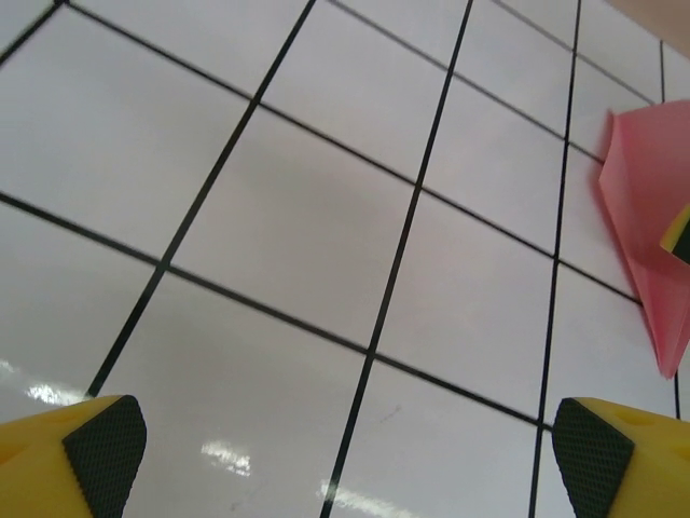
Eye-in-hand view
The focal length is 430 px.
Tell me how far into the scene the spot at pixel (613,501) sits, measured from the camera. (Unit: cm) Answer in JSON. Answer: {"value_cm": 7.4}
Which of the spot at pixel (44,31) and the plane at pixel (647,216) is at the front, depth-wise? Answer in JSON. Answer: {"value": "spot at pixel (44,31)"}
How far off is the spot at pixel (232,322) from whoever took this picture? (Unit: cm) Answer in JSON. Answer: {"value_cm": 18.1}
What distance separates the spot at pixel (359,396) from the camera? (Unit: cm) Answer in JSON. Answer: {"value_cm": 19.0}
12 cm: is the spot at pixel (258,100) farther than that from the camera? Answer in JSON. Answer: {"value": true}
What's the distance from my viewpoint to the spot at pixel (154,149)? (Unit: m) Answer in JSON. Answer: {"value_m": 0.194}
